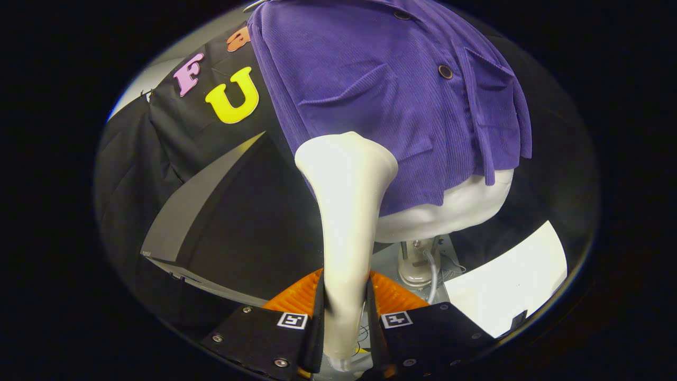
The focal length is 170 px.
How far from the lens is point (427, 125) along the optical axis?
0.581 ft

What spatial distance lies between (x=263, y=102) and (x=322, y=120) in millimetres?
670

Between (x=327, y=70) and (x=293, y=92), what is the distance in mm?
52

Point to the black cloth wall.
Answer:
(161,152)

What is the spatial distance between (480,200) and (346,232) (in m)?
0.270

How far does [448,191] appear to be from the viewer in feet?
0.774

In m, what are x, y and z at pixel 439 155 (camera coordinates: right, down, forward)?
(0.123, -0.061, 0.193)

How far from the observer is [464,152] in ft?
0.593

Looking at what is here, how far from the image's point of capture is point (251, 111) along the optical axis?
25.15 inches

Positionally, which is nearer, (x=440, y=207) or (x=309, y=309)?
(x=309, y=309)

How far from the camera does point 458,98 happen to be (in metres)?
0.138

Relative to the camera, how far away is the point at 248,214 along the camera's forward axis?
19.7 cm

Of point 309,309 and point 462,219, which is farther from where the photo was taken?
point 462,219

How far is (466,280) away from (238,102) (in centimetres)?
118.8

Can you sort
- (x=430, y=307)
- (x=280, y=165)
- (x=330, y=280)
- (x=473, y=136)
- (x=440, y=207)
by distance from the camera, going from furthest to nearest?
(x=280, y=165) → (x=440, y=207) → (x=473, y=136) → (x=330, y=280) → (x=430, y=307)

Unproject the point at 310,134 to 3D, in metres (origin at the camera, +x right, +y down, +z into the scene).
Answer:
(-0.043, -0.095, 0.213)

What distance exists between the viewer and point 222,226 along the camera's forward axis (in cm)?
15.1

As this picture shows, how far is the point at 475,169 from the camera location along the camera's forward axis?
0.196 metres
